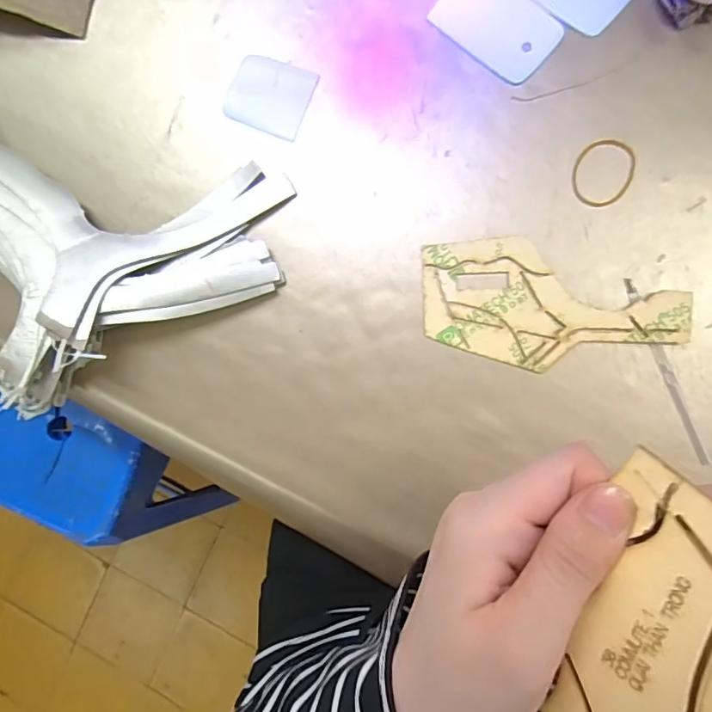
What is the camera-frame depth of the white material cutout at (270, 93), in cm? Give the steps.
Edges: (232, 79), (307, 109)
Physical span parallel to the image plane ~ 5.9 cm
Apparent span = sqrt((307 - 232)**2 + (109 - 79)**2) = 81 px
Focal length ~ 510 px
Depth = focal length * physical span / apparent span = 510 * 5.9 / 81 = 37.1 cm
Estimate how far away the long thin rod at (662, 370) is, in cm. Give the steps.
Edges: (626, 278), (706, 464)
Physical span parallel to the image plane ~ 13.0 cm
Apparent span = sqrt((706 - 626)**2 + (464 - 278)**2) = 202 px
Depth = focal length * physical span / apparent span = 510 * 13.0 / 202 = 32.8 cm
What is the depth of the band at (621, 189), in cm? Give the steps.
Edges: (603, 139), (603, 207)
Physical span parallel to the image plane ~ 4.5 cm
Apparent span = 207 - 139 = 68 px
Depth = focal length * physical span / apparent span = 510 * 4.5 / 68 = 33.8 cm
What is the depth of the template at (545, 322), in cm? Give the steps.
Edges: (420, 255), (690, 339)
Physical span parallel to the image plane ~ 18.7 cm
Apparent span = sqrt((690 - 420)**2 + (339 - 255)**2) = 283 px
Depth = focal length * physical span / apparent span = 510 * 18.7 / 283 = 33.7 cm
